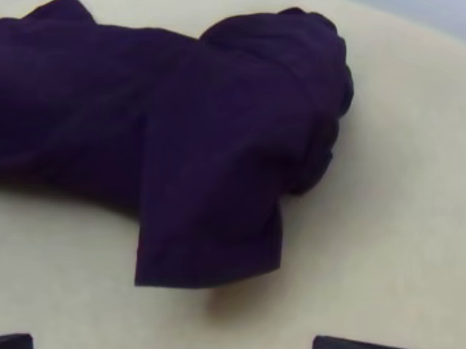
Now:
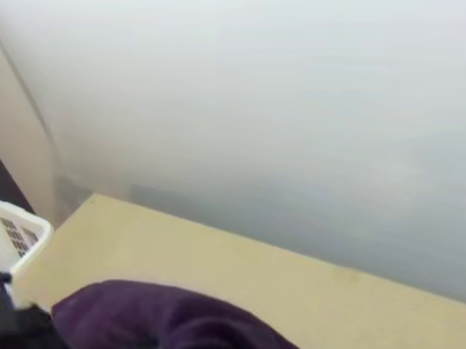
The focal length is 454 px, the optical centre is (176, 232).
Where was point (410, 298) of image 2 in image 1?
[327, 3]
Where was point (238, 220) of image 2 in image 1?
out of view
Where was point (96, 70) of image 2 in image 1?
out of view
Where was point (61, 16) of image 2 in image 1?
out of view
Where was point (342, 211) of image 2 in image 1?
out of view
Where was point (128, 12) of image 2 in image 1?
out of view
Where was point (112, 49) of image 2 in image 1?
out of view
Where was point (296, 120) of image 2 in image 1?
out of view
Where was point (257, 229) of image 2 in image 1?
out of view
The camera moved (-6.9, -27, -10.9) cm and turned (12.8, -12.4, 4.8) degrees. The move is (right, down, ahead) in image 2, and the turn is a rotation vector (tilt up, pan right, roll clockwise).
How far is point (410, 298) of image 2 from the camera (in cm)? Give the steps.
Same point in image 1: (327, 3)
Lens distortion: too large to triangulate
Estimated depth ≈ 56.3 cm
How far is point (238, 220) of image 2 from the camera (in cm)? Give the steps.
Same point in image 1: out of view, so can't triangulate
Estimated depth ≈ 96.3 cm
